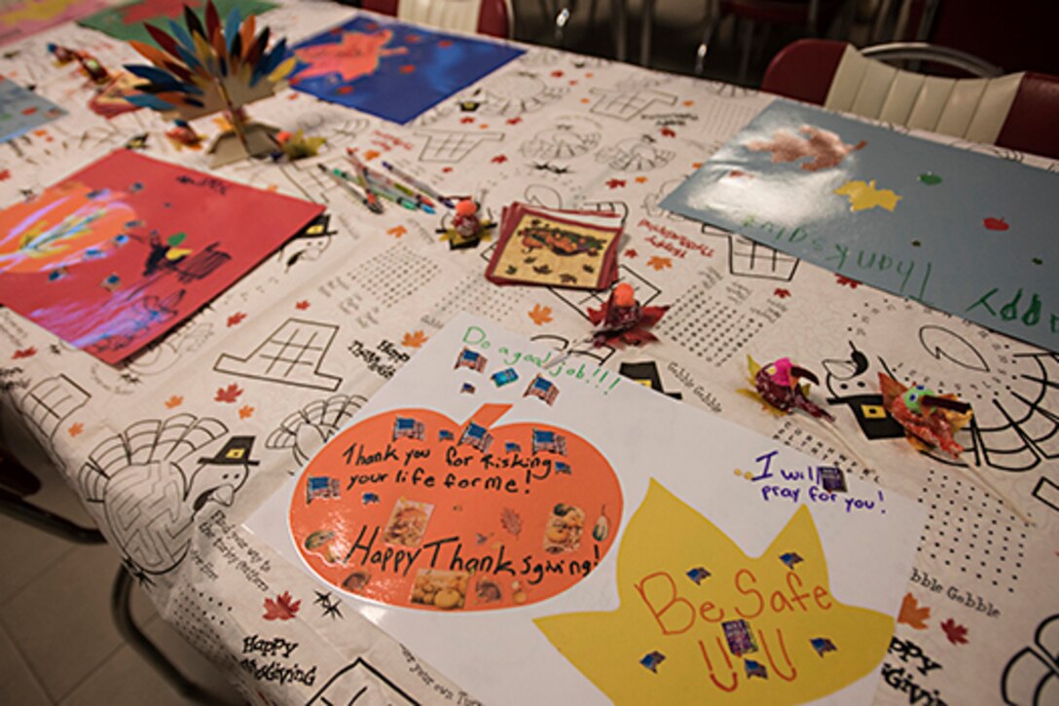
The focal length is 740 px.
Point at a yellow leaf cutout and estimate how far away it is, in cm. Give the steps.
Position in the image: (696, 613)
Edge pixels: (537, 620), (893, 630)
Apparent size = √((893 − 537)² + (630 − 620)²) = 356 px
True size ≈ 21.2 cm
Distance from the camera = focal length × true size ÷ apparent size = 740 × 21.2 ÷ 356 = 44.1 cm
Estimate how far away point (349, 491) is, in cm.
51.8
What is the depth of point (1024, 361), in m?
0.558
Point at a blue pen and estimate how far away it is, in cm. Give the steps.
Position in the image: (418, 183)
Edge pixels: (383, 163), (453, 205)
Apparent size = √((453 − 383)² + (205 − 163)²) = 82 px
True size ≈ 8.8 cm
Distance from the camera = focal length × true size ÷ apparent size = 740 × 8.8 ÷ 82 = 79.4 cm
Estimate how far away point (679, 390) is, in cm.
56.5
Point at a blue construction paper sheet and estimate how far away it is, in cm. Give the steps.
Position in the image: (393, 66)
Edge pixels: (298, 72), (522, 51)
Apparent size = √((522 − 298)² + (72 − 51)²) = 225 px
True size ≈ 31.9 cm
Distance from the camera = focal length × true size ÷ apparent size = 740 × 31.9 ÷ 225 = 104.9 cm
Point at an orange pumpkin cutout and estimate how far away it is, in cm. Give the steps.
Position in the image: (456, 510)
Edge pixels: (290, 513), (621, 510)
Apparent size = √((621 − 290)² + (513 − 510)²) = 331 px
True size ≈ 22.5 cm
Distance from the camera = focal length × true size ÷ apparent size = 740 × 22.5 ÷ 331 = 50.3 cm
